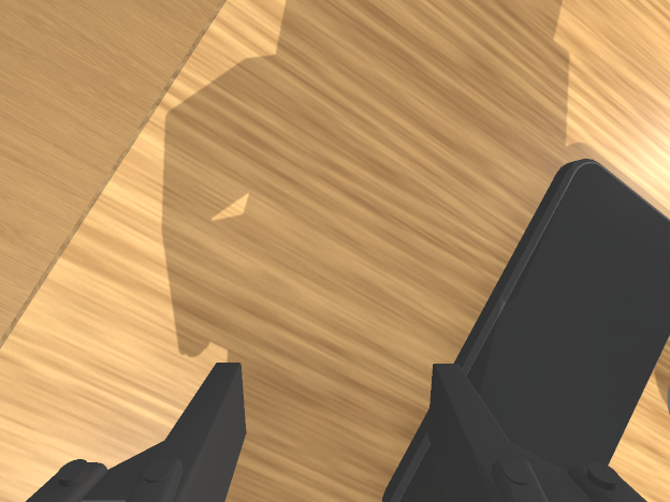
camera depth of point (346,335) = 12.4 cm
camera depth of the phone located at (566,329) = 13.2 cm
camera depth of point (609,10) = 14.5 cm
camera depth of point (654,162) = 15.0 cm
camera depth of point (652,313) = 14.0 cm
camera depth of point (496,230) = 13.5 cm
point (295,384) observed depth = 12.0 cm
